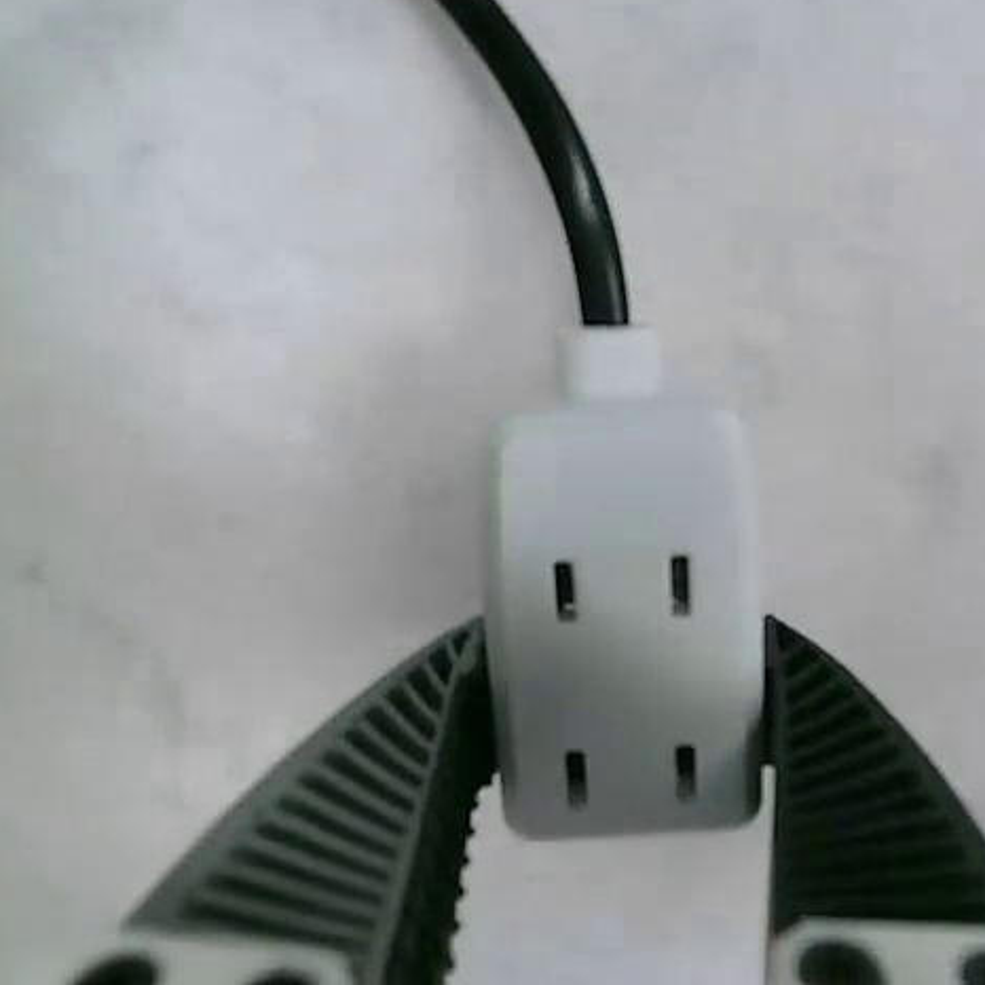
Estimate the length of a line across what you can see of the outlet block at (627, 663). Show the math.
True span ≈ 5.0 cm
Edges: (608, 403), (640, 833)
Span in the image = √((640 − 608)² + (833 − 403)²) = 431 px
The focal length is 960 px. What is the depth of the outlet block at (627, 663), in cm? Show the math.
Distance from the camera = focal length × true span ÷ span in the image = 960 × 5.0 ÷ 431 = 11.1 cm
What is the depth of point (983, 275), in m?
0.12
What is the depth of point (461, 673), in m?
0.11
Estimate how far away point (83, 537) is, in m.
0.15
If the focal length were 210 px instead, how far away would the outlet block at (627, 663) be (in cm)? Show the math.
Distance from the camera = focal length × true span ÷ span in the image = 210 × 5.0 ÷ 431 = 2.4 cm
